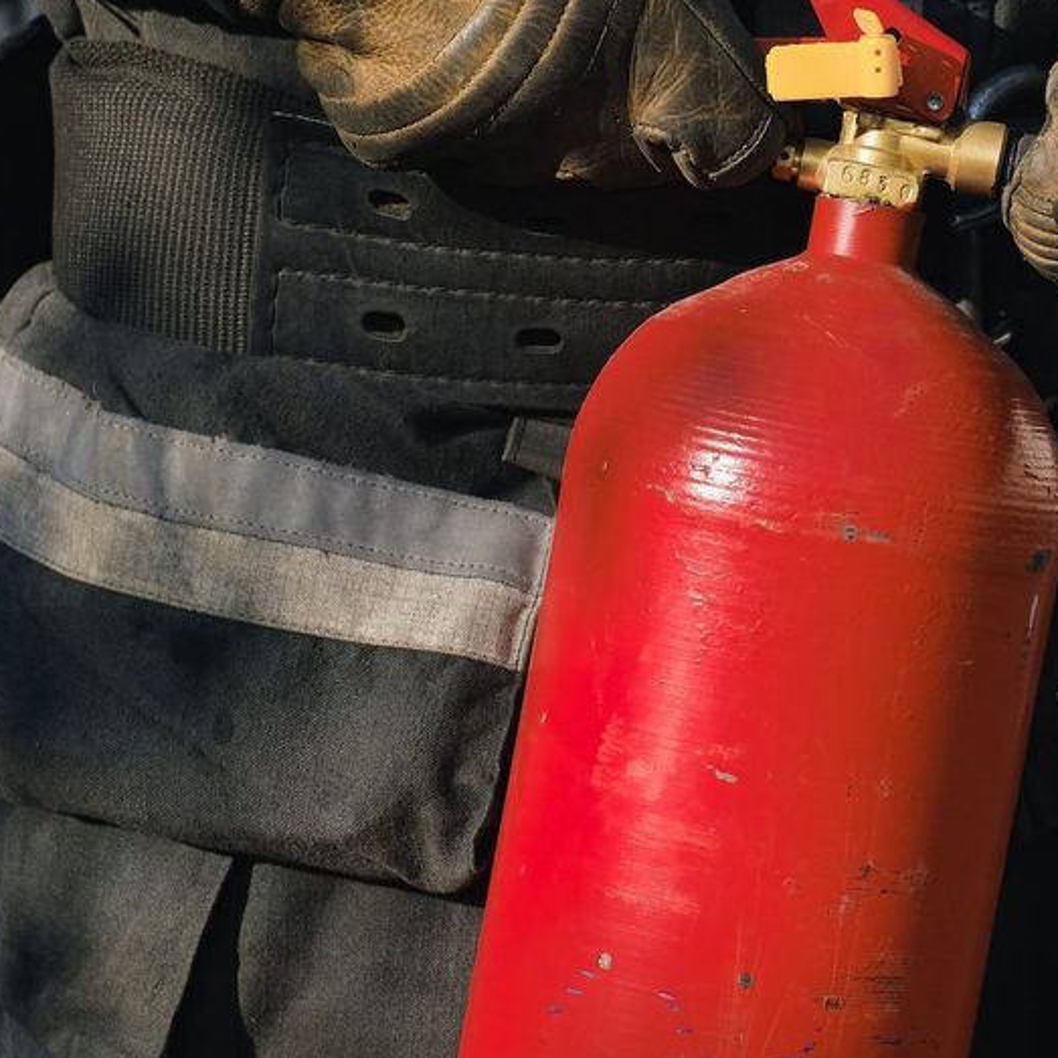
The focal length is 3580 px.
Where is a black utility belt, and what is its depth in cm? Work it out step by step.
Position in the image: (365, 237)
Edges: (59, 179), (787, 251)
Span in the image = sqrt((787 - 59)^2 + (251 - 179)^2) = 732 px
Physical span ≈ 22.8 cm
Distance = focal length * physical span / span in the image = 3580 * 22.8 / 732 = 111.5 cm
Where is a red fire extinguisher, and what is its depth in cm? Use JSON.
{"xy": [785, 640], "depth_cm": 97.6}
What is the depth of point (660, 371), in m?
1.009
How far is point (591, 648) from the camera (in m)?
0.999
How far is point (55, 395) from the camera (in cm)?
112.7
